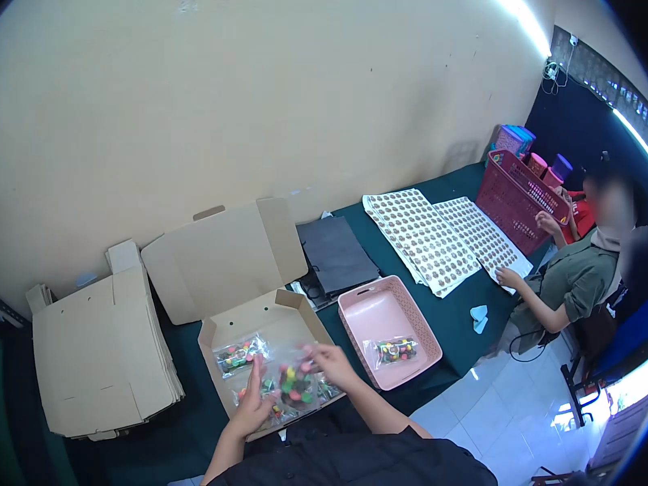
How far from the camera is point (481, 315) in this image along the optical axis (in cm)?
76.7

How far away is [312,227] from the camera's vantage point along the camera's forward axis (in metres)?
0.937

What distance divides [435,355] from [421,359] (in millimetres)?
50

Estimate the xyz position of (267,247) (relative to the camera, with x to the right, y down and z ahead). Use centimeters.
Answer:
(-17.9, 1.3, 77.9)

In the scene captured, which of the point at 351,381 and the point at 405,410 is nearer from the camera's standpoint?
the point at 351,381

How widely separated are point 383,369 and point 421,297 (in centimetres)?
28.2

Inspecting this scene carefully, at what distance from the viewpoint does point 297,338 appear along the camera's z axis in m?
0.704

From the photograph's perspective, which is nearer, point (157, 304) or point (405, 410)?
point (157, 304)

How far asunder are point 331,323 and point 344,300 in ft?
0.277

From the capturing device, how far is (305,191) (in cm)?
83.5

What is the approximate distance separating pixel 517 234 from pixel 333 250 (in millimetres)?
1034

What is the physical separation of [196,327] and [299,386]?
42.0cm

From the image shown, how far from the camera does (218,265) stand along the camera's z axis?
0.708 meters

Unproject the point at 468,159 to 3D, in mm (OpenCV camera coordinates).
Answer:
(1018, -581, 1445)

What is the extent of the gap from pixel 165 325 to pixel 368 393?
0.623 meters

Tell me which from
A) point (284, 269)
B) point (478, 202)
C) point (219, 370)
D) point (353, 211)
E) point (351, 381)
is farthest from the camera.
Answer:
point (478, 202)

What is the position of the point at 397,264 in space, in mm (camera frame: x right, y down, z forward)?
(267, 79, 879)

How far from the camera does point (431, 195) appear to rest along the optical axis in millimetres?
1210

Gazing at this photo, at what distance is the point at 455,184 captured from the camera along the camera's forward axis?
1340mm

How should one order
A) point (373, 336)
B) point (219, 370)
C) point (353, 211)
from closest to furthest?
point (219, 370)
point (373, 336)
point (353, 211)

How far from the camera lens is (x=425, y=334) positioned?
70.1cm

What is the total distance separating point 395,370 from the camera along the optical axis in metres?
0.636
